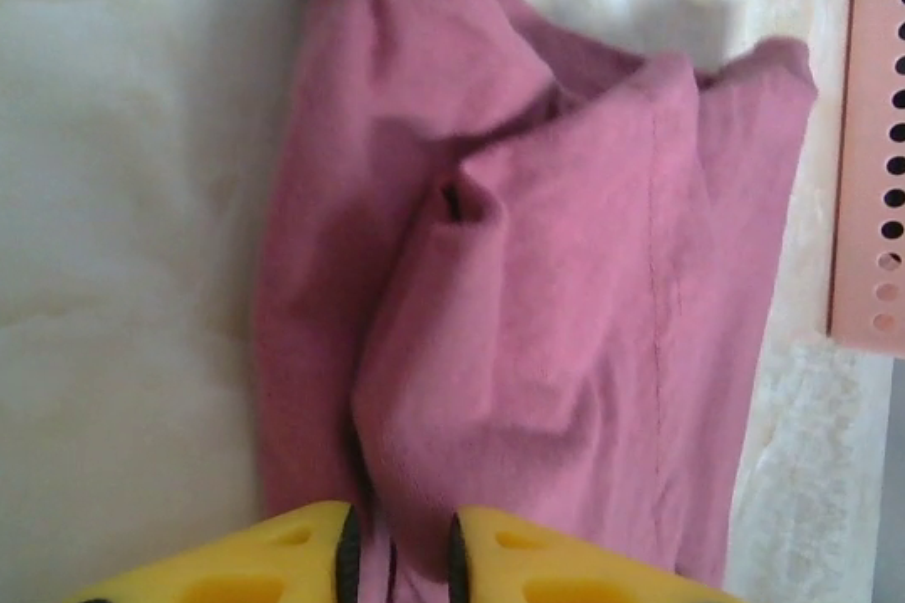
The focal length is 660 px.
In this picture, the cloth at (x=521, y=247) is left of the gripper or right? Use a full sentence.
The lateral correction needed for the cloth at (x=521, y=247) is to the right.

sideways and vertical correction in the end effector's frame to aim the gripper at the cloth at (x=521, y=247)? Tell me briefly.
Move 21mm to the right and 27mm up.

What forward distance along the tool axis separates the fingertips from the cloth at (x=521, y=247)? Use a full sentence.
Measured along the approach axis, the fingertips are short of the cloth at (x=521, y=247) by 41mm.

